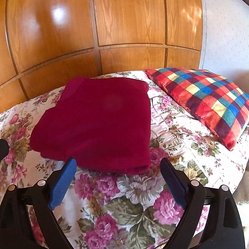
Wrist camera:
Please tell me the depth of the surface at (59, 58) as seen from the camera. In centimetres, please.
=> ~40 cm.
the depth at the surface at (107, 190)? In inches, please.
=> ~6 in.
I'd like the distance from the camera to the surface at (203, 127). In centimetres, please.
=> ~25 cm.
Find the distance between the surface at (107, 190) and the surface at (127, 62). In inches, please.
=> ~22 in.
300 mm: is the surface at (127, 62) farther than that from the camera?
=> Yes.
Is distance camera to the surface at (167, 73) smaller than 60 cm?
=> Yes.
